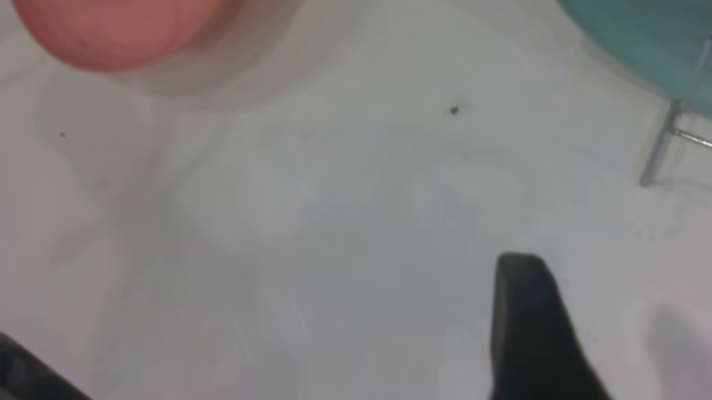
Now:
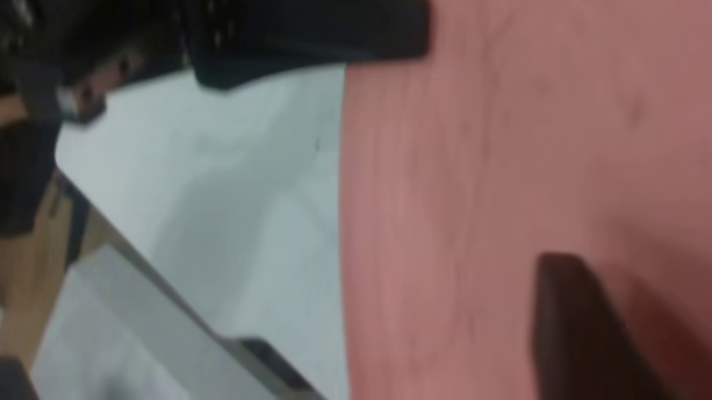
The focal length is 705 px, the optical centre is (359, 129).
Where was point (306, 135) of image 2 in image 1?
[52, 123]
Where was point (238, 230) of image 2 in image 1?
out of view
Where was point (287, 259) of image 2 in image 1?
[28, 247]
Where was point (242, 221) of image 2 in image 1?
out of view
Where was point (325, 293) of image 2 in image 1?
[69, 276]
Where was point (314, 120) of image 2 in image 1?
[61, 108]
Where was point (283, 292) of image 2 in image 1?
[23, 279]
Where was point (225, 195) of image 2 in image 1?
out of view
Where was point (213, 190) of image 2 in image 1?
out of view
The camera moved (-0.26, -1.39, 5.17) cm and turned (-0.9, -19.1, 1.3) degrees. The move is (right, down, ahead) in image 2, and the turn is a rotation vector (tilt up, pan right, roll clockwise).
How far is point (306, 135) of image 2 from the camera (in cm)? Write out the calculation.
In image 1: (52, 123)
Lens distortion: small
Without the rotation = (52, 123) rotated by (0.9, 19.1, -1.3) degrees = (304, 117)
Parallax in y = 117 - 135 = -18 px
Pixels from centre = 117 - 129 = -12 px
Depth = (focal length · move down - pixels from centre · move ahead) / parallax = (705 · (-1.39) - (-12) · 5.17) / (-18) = (-979.95 - (-62.04)) / (-18) = -917.91 / (-18) = 51.0 cm
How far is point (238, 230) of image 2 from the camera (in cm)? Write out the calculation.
In image 1: out of view, so can't triangulate
Estimated depth ≈ 53.8 cm
